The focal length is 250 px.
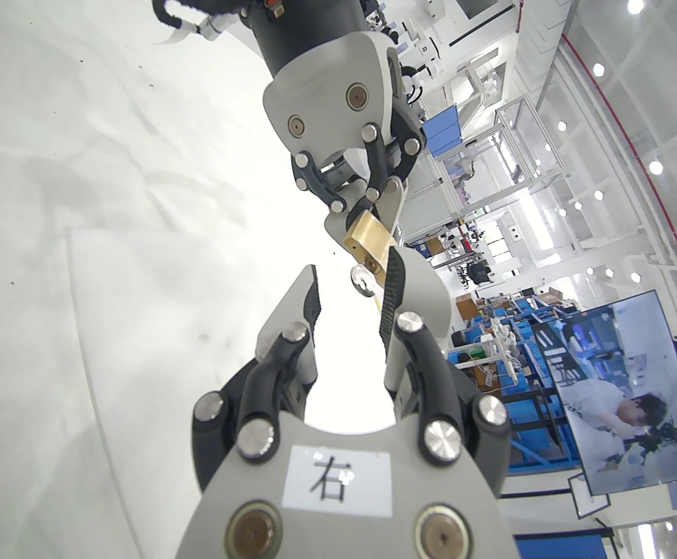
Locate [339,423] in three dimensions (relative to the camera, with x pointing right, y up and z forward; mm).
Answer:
(8, -178, 294)

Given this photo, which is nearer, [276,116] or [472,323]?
[276,116]

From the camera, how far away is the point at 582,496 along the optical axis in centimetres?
138.1

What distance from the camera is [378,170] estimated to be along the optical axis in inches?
5.21

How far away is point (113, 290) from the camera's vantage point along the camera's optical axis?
171mm

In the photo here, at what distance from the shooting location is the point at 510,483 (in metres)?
2.08

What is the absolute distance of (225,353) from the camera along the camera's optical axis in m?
0.22

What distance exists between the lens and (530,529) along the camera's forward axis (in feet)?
6.37

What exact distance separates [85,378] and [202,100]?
328 mm

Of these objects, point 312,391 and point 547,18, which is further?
point 547,18

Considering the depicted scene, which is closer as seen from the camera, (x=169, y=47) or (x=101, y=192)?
(x=101, y=192)

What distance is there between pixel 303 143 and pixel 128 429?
0.20 meters

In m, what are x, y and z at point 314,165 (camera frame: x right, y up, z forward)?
(-0.011, 0.061, 0.143)

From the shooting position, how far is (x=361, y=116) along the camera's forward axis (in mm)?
121

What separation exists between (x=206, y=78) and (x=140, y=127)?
0.16 m

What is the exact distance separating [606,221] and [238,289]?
6.84 metres

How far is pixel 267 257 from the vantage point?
0.982 ft

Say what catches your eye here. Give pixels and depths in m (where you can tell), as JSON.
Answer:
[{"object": "lock", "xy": [366, 237], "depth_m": 0.145}, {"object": "silver key", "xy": [362, 278]}]
